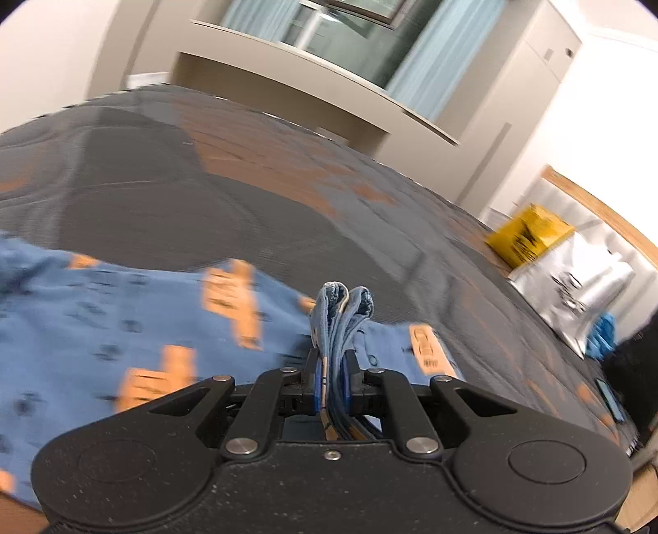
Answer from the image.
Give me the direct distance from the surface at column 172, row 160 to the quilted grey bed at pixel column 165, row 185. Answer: 91mm
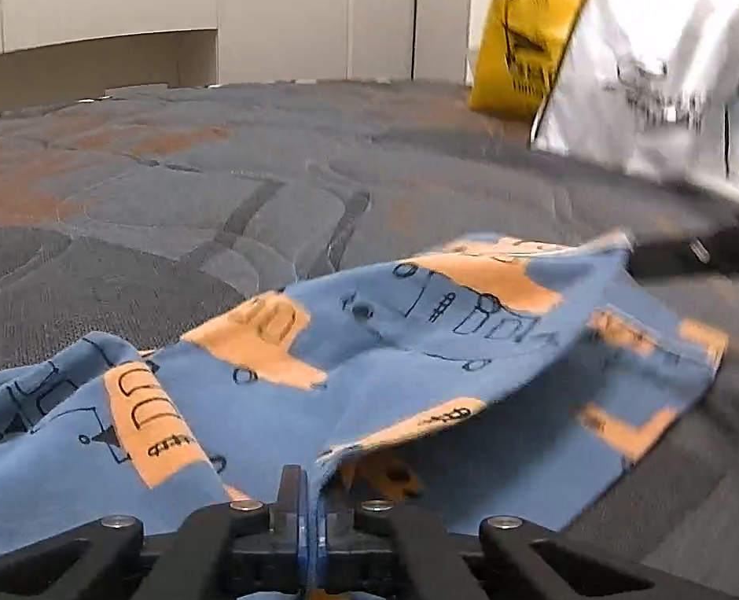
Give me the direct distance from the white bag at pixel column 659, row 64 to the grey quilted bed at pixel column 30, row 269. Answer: 708mm
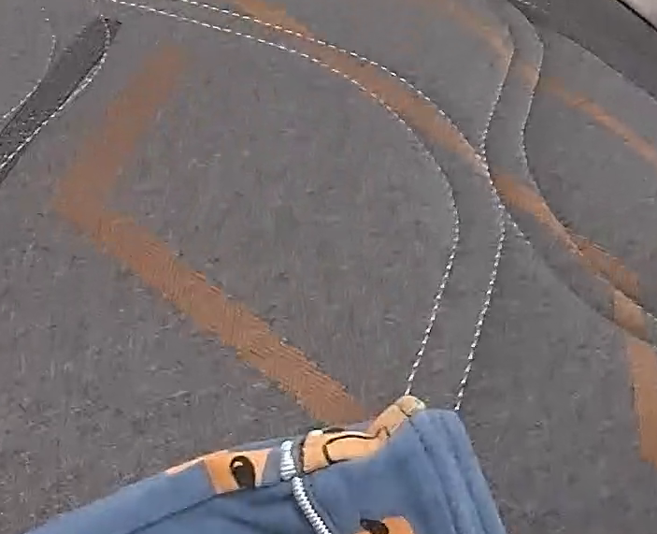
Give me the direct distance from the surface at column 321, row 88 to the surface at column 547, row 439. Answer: 172mm
